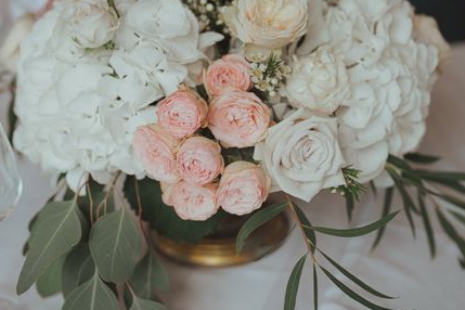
1. Tell me if the baby's breath sprig near [269, 74] would slide into a 0.02 meters opening without touching the sides. Answer in JSON.
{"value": false}
2. Camera distance of the baby's breath sprig near [269, 74] in metres? Answer in JSON.
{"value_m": 1.105}
3. How far from the camera would you say the green leaf near [167, 214] is in metres? Answer in JSON.
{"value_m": 1.153}
4. How far off is the gold bowl vase from whoever took this picture in metres? Answer in JSON.
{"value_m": 1.218}
